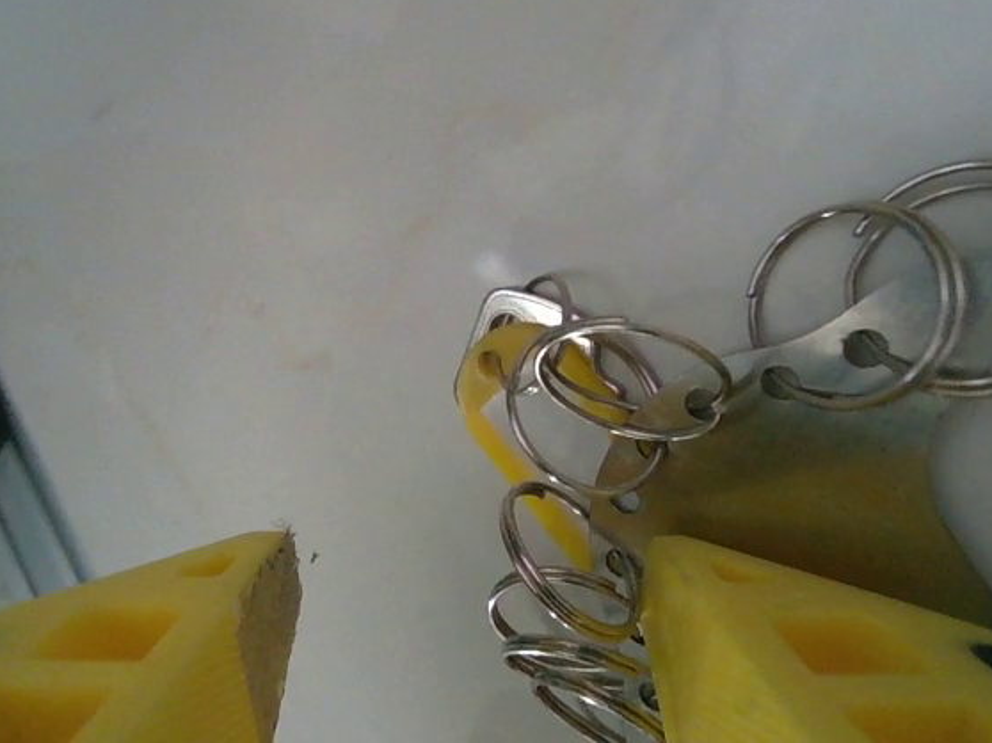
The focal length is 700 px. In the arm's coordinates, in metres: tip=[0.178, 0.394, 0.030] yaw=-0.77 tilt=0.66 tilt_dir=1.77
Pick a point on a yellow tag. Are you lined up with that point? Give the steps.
Yellow tag: pixel (477, 390)
Where the gripper would land if it went straight down: (520, 532)
Offset right in the picture ~ -0.009 m
Offset up in the picture ~ 0.021 m
Picture right, in the arm's axes = (cos(yaw), sin(yaw)) = (cos(-0.77), sin(-0.77)) = (0.718, -0.696)
Picture up, in the arm's axes = (-sin(yaw), cos(yaw)) = (0.696, 0.718)
Move = offset right * picture right + offset up * picture up = -0.009 * (0.718, -0.696) + 0.021 * (0.696, 0.718) = (0.008, 0.021) m
Target = tip + move = (0.178, 0.394) + (0.008, 0.021) = (0.186, 0.415) m
Distance to move = sqrt(0.008**2 + 0.021**2) = 0.022 m
Lined up (within 0.02 m)? 0.022 >= 0.02, so no
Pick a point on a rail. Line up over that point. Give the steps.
Rail: pixel (22, 523)
Where the gripper would land if it went straight down: (520, 532)
Offset right in the picture ~ -0.177 m
Offset up in the picture ~ -0.044 m
Picture right, in the arm's axes = (cos(yaw), sin(yaw)) = (cos(-0.77), sin(-0.77)) = (0.718, -0.696)
Picture up, in the arm's axes = (-sin(yaw), cos(yaw)) = (0.696, 0.718)
Move = offset right * picture right + offset up * picture up = -0.177 * (0.718, -0.696) + (-0.044) * (0.696, 0.718) = (-0.158, 0.092) m
Target = tip + move = (0.178, 0.394) + (-0.158, 0.092) = (0.020, 0.486) m
Distance to move = sqrt((-0.158)**2 + 0.092**2) = 0.183 m
Already lined up (within 0.02 m)? 0.183 >= 0.02, so no
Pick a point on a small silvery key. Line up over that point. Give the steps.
Small silvery key: pixel (516, 313)
Where the gripper would land if it went straight down: (520, 532)
Offset right in the picture ~ -0.003 m
Offset up in the picture ~ 0.033 m
Picture right, in the arm's axes = (cos(yaw), sin(yaw)) = (cos(-0.77), sin(-0.77)) = (0.718, -0.696)
Picture up, in the arm's axes = (-sin(yaw), cos(yaw)) = (0.696, 0.718)
Move = offset right * picture right + offset up * picture up = -0.003 * (0.718, -0.696) + 0.033 * (0.696, 0.718) = (0.021, 0.026) m
Target = tip + move = (0.178, 0.394) + (0.021, 0.026) = (0.199, 0.420) m
Distance to move = sqrt(0.021**2 + 0.026**2) = 0.033 m
Already lined up (within 0.02 m)? 0.033 >= 0.02, so no
